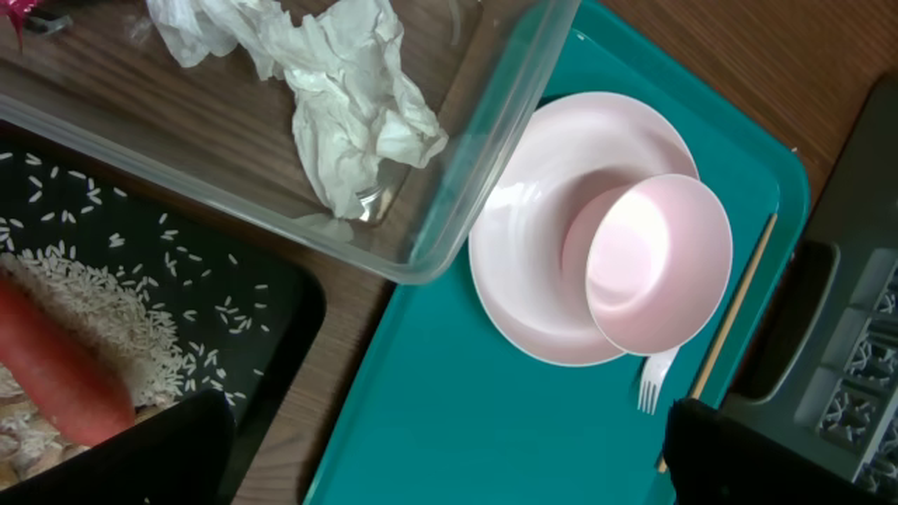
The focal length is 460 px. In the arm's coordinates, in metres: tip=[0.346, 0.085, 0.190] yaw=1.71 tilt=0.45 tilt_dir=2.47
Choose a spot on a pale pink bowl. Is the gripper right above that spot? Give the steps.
Pale pink bowl: pixel (650, 236)
Where the gripper would land: (343, 261)
Gap right in the picture ~ 0.226 m
Gap up in the picture ~ 0.010 m
Picture right, in the arm's axes = (cos(yaw), sin(yaw)) = (cos(1.71), sin(1.71)) = (-0.139, 0.990)
Picture up, in the arm's axes = (-sin(yaw), cos(yaw)) = (-0.990, -0.139)
Move = gap right * picture right + gap up * picture up = 0.226 * (-0.139, 0.990) + 0.010 * (-0.990, -0.139) = (-0.041, 0.222) m
New position = tip + move = (0.346, 0.085) + (-0.041, 0.222) = (0.305, 0.307) m
Length of the move = sqrt((-0.041)**2 + 0.222**2) = 0.226 m
Lined up (within 0.02 m)? 0.226 >= 0.02, so no
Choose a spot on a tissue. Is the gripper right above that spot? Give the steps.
Tissue: pixel (366, 121)
Where the gripper would land: (343, 261)
Gap right in the picture ~ 0.013 m
Gap up in the picture ~ 0.082 m
Picture right, in the arm's axes = (cos(yaw), sin(yaw)) = (cos(1.71), sin(1.71)) = (-0.139, 0.990)
Picture up, in the arm's axes = (-sin(yaw), cos(yaw)) = (-0.990, -0.139)
Move = gap right * picture right + gap up * picture up = 0.013 * (-0.139, 0.990) + 0.082 * (-0.990, -0.139) = (-0.083, 0.001) m
New position = tip + move = (0.346, 0.085) + (-0.083, 0.001) = (0.263, 0.086) m
Length of the move = sqrt((-0.083)**2 + 0.001**2) = 0.083 m
Lined up (within 0.02 m)? 0.083 >= 0.02, so no
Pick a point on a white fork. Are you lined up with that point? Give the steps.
White fork: pixel (647, 407)
Where the gripper would land: (343, 261)
Gap right in the picture ~ 0.236 m
Gap up in the picture ~ -0.131 m
Picture right, in the arm's axes = (cos(yaw), sin(yaw)) = (cos(1.71), sin(1.71)) = (-0.139, 0.990)
Picture up, in the arm's axes = (-sin(yaw), cos(yaw)) = (-0.990, -0.139)
Move = gap right * picture right + gap up * picture up = 0.236 * (-0.139, 0.990) + (-0.131) * (-0.990, -0.139) = (0.097, 0.252) m
New position = tip + move = (0.346, 0.085) + (0.097, 0.252) = (0.443, 0.337) m
Length of the move = sqrt(0.097**2 + 0.252**2) = 0.270 m
Lined up (within 0.02 m)? 0.270 >= 0.02, so no
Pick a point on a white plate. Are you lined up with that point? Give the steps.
White plate: pixel (599, 142)
Where the gripper would land: (343, 261)
Gap right in the picture ~ 0.175 m
Gap up in the picture ~ 0.076 m
Picture right, in the arm's axes = (cos(yaw), sin(yaw)) = (cos(1.71), sin(1.71)) = (-0.139, 0.990)
Picture up, in the arm's axes = (-sin(yaw), cos(yaw)) = (-0.990, -0.139)
Move = gap right * picture right + gap up * picture up = 0.175 * (-0.139, 0.990) + 0.076 * (-0.990, -0.139) = (-0.100, 0.163) m
New position = tip + move = (0.346, 0.085) + (-0.100, 0.163) = (0.246, 0.248) m
Length of the move = sqrt((-0.100)**2 + 0.163**2) = 0.191 m
Lined up (within 0.02 m)? 0.191 >= 0.02, so no
